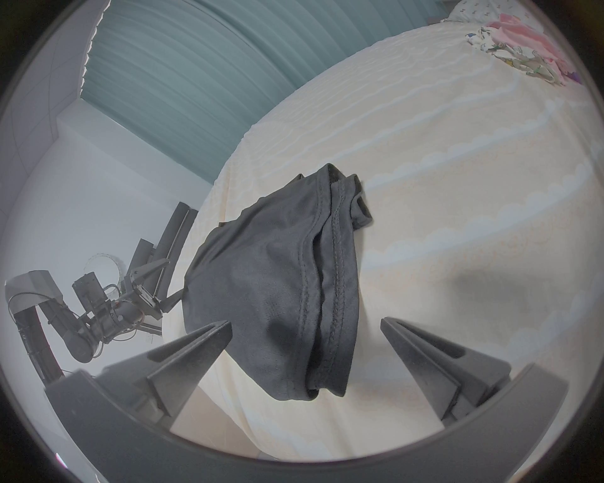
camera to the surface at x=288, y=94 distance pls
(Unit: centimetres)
109.3 centimetres.
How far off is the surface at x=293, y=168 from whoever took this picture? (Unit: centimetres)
26.5 centimetres.
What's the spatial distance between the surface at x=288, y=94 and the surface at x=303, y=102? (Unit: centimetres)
96.5 centimetres.
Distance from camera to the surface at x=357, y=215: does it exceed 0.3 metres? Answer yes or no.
No.
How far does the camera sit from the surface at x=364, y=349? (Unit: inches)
3.4 inches.
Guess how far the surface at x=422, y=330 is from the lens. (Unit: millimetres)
66 millimetres.
